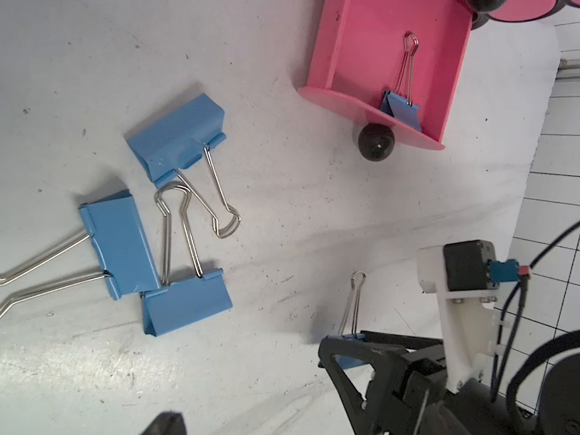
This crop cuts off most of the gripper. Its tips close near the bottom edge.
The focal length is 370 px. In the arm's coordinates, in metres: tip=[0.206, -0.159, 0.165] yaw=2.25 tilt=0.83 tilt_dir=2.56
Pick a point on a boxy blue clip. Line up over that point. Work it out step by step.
Boxy blue clip: at (114, 231)
Going straight down, the gripper lands at: (86, 265)
Error right in the picture ≈ 0.012 m
Error up in the picture ≈ 0.018 m
Picture right, in the arm's axes = (cos(yaw), sin(yaw)) = (cos(2.25), sin(2.25)) = (-0.628, 0.778)
Picture up, in the arm's axes = (-sin(yaw), cos(yaw)) = (-0.778, -0.628)
Move = error right × picture right + error up × picture up = 0.012 × (-0.628, 0.778) + 0.018 × (-0.778, -0.628) = (-0.022, -0.002) m
Goal = tip + move = (0.206, -0.159) + (-0.022, -0.002) = (0.184, -0.161) m
Length of the move = √((-0.022)² + (-0.002)²) = 0.022 m
Lined up to begin with (within 0.02 m)? 0.022 ≥ 0.02, so no
